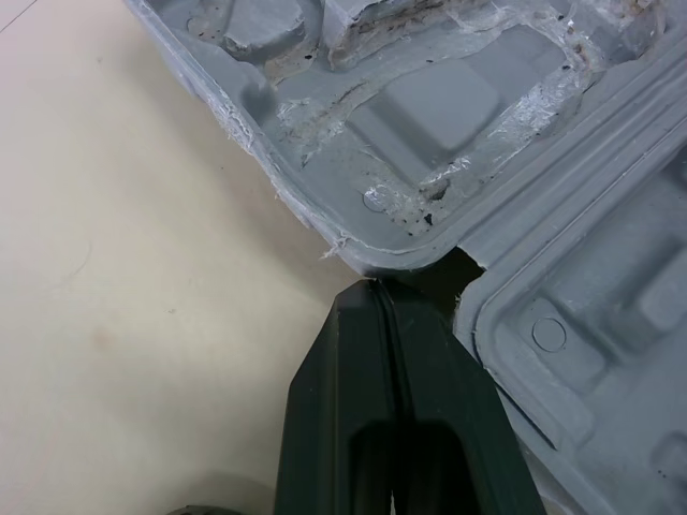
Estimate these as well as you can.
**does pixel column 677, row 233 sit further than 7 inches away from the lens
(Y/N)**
N

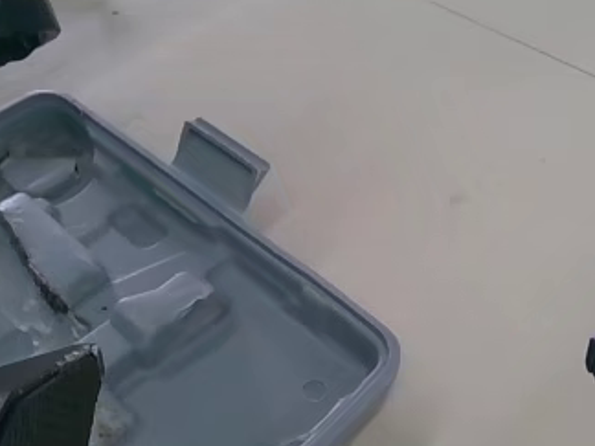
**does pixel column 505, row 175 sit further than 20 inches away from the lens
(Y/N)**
N

